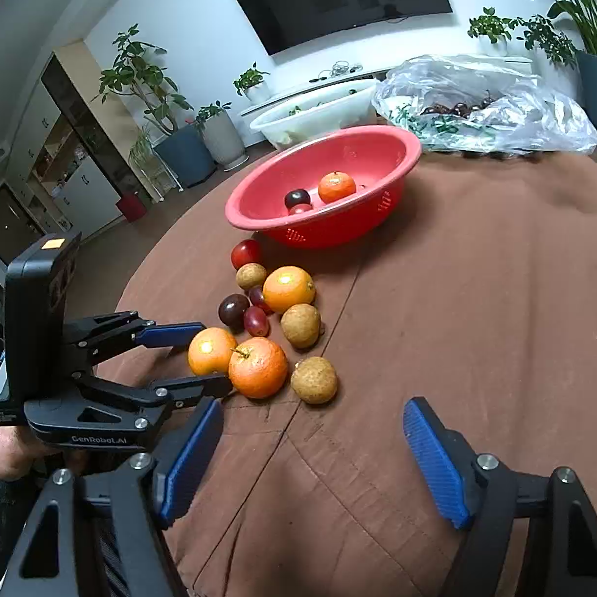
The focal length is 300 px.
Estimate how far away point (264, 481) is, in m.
0.15
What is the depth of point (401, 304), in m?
0.19
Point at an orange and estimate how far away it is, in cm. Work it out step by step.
Position in the image: (257, 366)
Edge pixels: (244, 395), (271, 340)
Size in the image = sqrt((271 - 244)^2 + (395 - 340)^2) = 61 px
Real size: about 3.7 cm
Depth = focal length * real size / size in the image = 300 * 3.7 / 61 = 18.2 cm
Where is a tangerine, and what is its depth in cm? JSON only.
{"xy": [211, 349], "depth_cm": 19.2}
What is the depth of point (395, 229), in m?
0.24
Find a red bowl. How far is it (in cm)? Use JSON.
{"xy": [377, 154], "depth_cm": 28.1}
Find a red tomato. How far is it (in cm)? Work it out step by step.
Position in the image: (246, 251)
Edge pixels: (230, 257), (261, 249)
Size in the image = sqrt((261 - 230)^2 + (257 - 249)^2) = 32 px
Real size: about 3.0 cm
Depth = focal length * real size / size in the image = 300 * 3.0 / 32 = 28.1 cm
